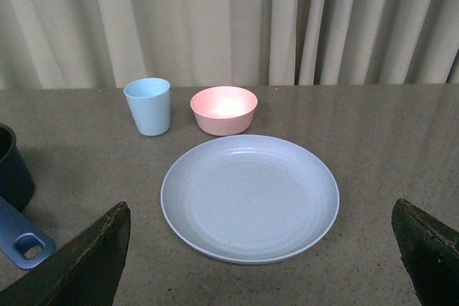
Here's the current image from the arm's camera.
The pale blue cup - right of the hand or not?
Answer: No.
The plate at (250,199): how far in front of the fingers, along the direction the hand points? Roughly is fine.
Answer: 239 mm more.
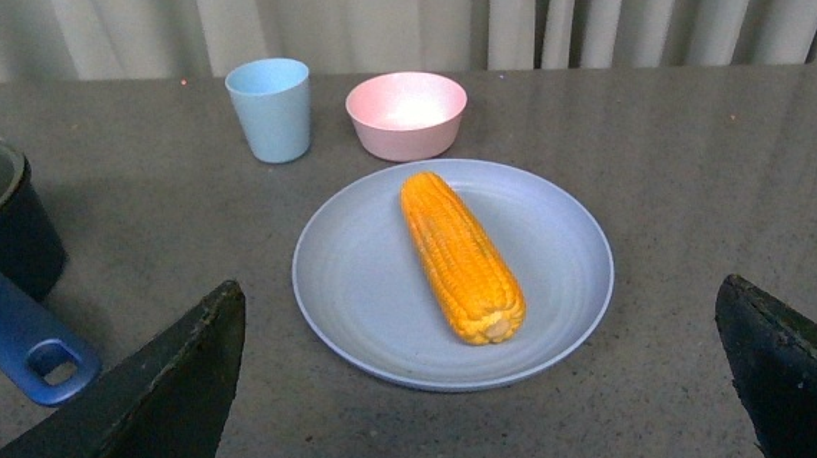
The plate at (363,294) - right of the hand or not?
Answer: No.
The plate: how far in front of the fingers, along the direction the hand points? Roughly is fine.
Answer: 225 mm more.
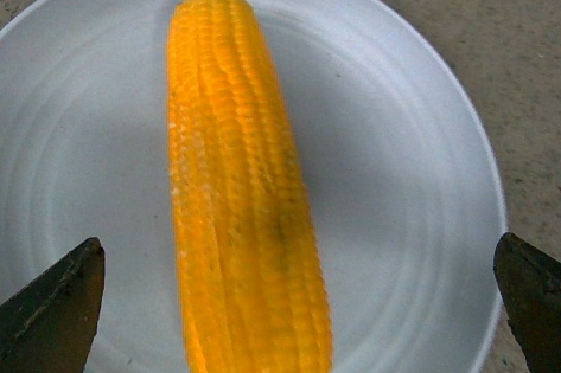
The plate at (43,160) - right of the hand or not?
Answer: No.
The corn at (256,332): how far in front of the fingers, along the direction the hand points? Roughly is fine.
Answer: 19 mm more.
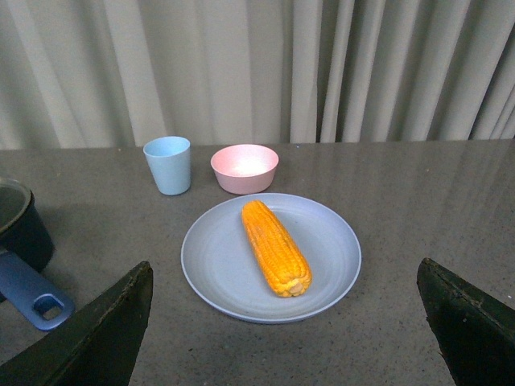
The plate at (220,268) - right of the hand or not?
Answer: No.
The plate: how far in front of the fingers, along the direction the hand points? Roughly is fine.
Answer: 226 mm more.
